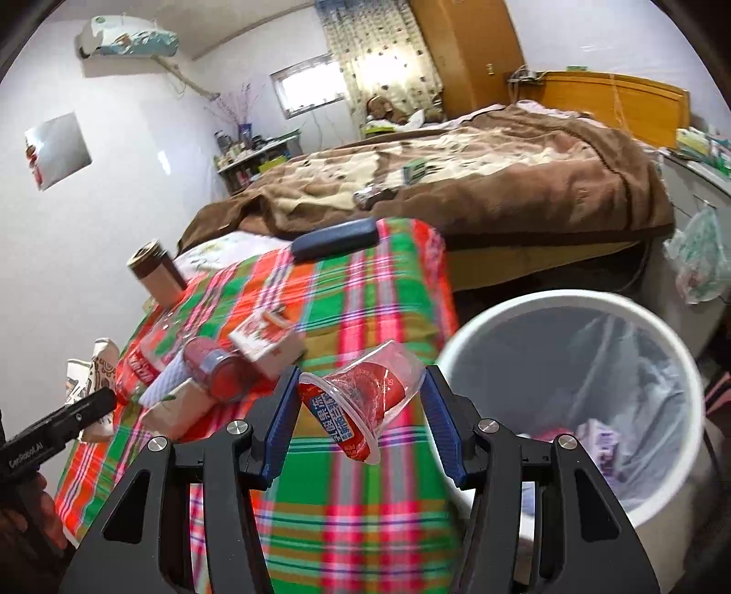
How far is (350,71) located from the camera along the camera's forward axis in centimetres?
188.6

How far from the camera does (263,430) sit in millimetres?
73

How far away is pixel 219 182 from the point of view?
2140 mm

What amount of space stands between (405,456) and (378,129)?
2497mm

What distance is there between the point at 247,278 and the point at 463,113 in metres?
2.191

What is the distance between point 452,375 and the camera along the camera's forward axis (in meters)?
0.209

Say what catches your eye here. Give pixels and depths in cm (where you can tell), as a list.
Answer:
- clear plastic cup (360, 411)
- white trash bin (675, 402)
- red can (217, 373): 23.0 cm
- red-and-white carton (267, 341): 25.6 cm
- white brush (167, 384): 26.0 cm
- brown blanket (480, 182): 58.7 cm

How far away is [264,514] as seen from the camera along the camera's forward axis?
6.12 inches

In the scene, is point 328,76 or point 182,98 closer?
point 182,98

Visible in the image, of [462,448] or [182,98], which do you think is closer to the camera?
[462,448]

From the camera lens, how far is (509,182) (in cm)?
55.7

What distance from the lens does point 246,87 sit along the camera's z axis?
196.0 cm

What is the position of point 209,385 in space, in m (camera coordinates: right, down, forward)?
(-0.137, 0.077, 0.226)

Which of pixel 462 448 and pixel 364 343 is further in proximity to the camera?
pixel 364 343

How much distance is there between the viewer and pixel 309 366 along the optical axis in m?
0.260

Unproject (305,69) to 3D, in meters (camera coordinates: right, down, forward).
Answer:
(-0.494, -2.201, 1.942)

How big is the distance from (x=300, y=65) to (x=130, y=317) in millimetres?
2525

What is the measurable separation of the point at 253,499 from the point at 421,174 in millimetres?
892
